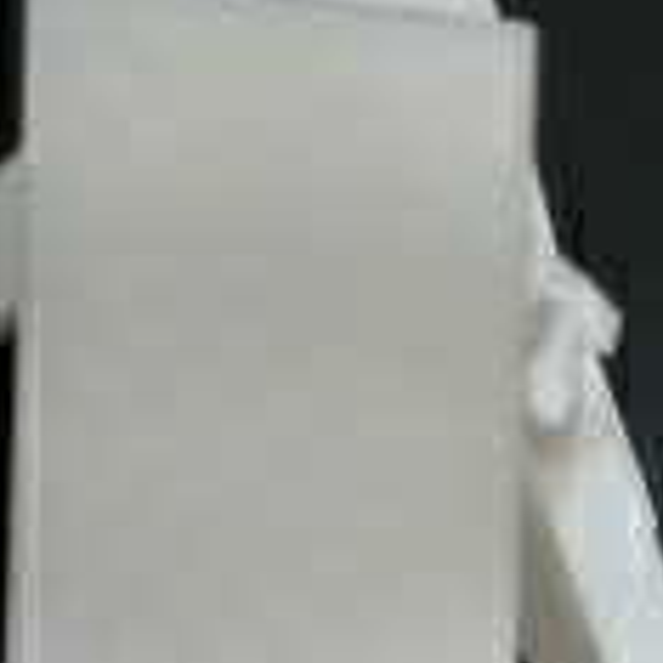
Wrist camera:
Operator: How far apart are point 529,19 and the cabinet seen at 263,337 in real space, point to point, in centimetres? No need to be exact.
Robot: Straight line: 19 centimetres.
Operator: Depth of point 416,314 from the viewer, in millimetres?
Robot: Roughly 101 millimetres from the viewpoint.
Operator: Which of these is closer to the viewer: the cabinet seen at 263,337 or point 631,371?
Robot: The cabinet seen at 263,337 is nearer the lens.
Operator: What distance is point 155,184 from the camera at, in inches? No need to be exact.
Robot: It's about 4 inches away.
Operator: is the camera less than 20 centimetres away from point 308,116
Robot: Yes.
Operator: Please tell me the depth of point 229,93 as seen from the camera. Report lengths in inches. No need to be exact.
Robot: Estimated at 4 inches.
